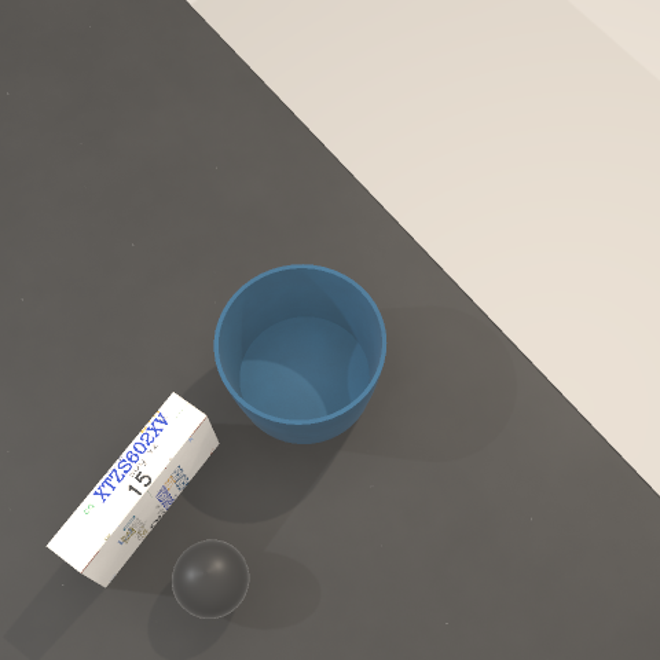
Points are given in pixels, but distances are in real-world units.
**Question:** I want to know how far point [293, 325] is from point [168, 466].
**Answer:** 5 in

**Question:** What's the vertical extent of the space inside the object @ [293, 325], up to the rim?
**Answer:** 2 in

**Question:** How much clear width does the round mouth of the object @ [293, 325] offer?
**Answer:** 4 in

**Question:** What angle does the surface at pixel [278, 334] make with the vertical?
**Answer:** 90 degrees

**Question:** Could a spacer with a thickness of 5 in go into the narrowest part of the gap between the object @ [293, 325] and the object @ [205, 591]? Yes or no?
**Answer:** No

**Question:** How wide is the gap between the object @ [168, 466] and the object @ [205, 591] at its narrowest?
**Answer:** 1 in

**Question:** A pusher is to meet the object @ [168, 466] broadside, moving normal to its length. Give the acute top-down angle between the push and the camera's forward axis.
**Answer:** 54 degrees

